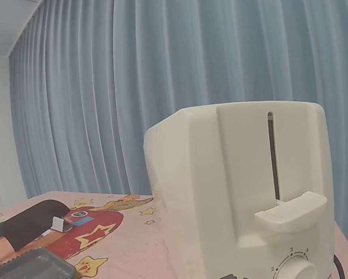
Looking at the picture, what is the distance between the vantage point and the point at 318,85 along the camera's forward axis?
0.720 m

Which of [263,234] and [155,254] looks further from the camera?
[155,254]

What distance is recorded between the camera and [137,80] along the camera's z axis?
1.321 m

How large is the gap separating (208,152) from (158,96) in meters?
1.163

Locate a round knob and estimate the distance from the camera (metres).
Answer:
[294,276], 0.096 metres

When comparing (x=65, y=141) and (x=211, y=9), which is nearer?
(x=211, y=9)

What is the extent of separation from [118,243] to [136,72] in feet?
3.890

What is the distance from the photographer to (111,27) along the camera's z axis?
4.574 ft

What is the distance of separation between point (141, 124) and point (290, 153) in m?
1.239

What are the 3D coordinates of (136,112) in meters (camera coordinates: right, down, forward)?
(-0.236, -0.171, 1.330)

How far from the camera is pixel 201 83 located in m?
1.009

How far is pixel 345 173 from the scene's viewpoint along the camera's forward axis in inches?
25.21

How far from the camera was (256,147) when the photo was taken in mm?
111

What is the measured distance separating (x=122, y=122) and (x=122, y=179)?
38.2 cm

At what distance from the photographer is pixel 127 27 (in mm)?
1316

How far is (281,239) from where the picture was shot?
107mm

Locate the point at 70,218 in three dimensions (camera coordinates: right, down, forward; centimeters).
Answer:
(-26.7, 18.3, 48.3)

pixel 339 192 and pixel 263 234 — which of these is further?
pixel 339 192
